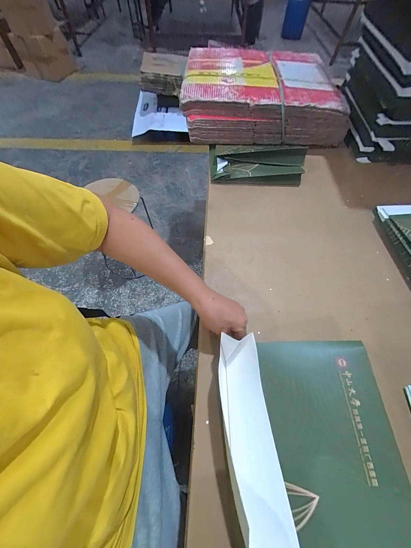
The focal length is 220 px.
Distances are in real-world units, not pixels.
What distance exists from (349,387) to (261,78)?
900 millimetres

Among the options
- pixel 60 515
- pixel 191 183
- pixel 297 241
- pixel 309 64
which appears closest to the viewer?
pixel 60 515

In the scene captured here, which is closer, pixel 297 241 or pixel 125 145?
pixel 297 241

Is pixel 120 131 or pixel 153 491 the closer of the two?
pixel 153 491

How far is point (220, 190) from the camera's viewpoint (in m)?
0.623

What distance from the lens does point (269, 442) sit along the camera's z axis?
0.315 metres

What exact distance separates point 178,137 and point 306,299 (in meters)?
1.747

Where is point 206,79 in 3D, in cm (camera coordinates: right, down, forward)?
(0.2, -61.0, 67.4)

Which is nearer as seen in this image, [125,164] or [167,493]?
[167,493]

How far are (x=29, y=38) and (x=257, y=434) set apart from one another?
290.4 centimetres

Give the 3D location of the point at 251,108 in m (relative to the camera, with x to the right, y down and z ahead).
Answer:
(0.134, -0.483, 0.628)

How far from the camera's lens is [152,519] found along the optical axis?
1.089ft

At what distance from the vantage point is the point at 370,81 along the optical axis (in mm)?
646

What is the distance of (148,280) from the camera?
1.239 metres

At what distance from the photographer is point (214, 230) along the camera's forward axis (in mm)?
545

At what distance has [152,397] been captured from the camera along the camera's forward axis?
1.421ft

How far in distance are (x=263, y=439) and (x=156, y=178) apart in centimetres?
165.6

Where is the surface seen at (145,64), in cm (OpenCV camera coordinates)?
(-46.0, -161.5, 166.4)

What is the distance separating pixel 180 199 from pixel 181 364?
1095mm

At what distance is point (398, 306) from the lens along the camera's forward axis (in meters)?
0.461

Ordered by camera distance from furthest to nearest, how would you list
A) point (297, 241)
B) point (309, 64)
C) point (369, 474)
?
point (309, 64) → point (297, 241) → point (369, 474)

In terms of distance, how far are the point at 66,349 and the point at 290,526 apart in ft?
1.074

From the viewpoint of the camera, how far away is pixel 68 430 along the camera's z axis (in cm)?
18.3
